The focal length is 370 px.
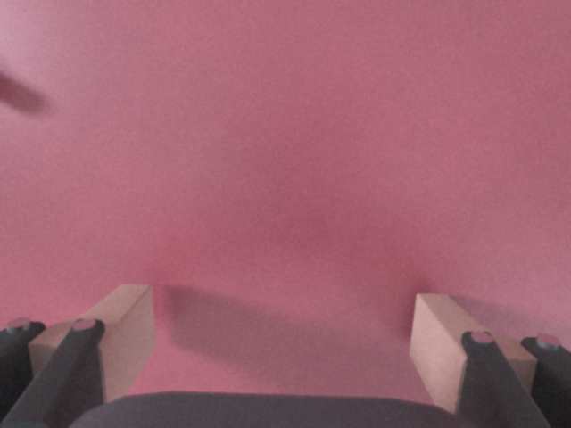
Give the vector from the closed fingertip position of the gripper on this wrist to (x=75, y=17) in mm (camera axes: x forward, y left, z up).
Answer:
(-14, 56, 86)

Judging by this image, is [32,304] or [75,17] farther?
[32,304]

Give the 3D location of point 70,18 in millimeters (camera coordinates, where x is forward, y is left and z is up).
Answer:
(101, 58, 53)

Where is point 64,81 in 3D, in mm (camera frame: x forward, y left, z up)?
(105, 62, 37)

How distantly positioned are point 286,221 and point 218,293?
33 millimetres

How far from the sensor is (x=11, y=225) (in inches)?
4.63

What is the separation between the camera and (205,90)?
0.104m

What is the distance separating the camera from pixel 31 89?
106 mm

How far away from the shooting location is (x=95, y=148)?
0.110 m

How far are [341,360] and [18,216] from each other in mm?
113

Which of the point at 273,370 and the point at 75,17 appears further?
the point at 273,370

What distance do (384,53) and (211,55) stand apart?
0.153 ft

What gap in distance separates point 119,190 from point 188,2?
2.23 inches

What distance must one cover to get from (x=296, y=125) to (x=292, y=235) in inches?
1.29

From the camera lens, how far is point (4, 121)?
0.109m

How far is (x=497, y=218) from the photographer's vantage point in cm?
10.9

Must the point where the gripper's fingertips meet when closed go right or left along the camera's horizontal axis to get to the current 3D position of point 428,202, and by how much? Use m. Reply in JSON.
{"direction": "right", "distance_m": 0.043}

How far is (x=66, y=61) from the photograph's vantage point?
0.341 feet

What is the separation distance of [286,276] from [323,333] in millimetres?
23

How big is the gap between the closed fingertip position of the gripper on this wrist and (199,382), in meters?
0.041

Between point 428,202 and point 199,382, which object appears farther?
point 199,382

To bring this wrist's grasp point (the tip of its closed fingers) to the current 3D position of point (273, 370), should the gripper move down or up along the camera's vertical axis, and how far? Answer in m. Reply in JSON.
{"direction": "down", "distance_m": 0.020}

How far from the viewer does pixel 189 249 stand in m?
0.117

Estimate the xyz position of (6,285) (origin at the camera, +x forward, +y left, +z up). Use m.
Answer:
(0.123, 0.092, -0.024)

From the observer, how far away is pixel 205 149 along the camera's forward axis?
0.108 m
